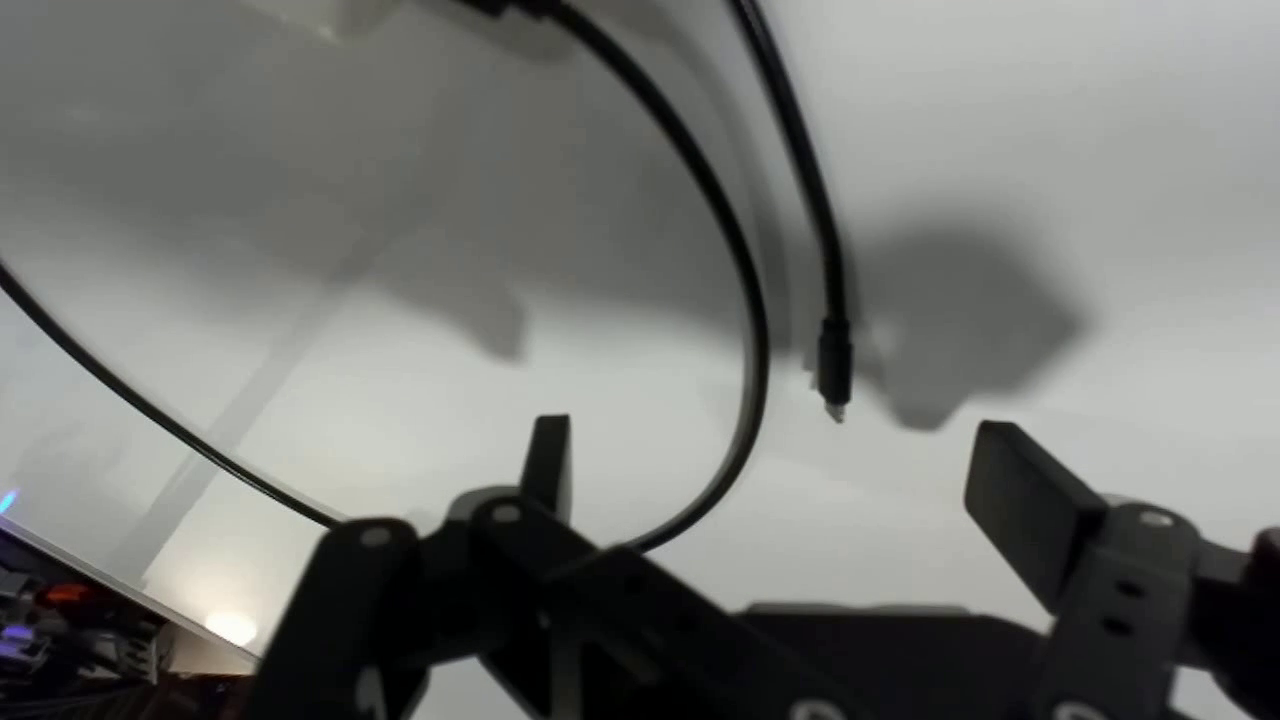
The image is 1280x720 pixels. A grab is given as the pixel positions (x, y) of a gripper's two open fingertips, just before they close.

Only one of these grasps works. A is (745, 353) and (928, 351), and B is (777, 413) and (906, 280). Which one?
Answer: A

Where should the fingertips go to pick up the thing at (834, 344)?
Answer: [[765, 342], [904, 339]]

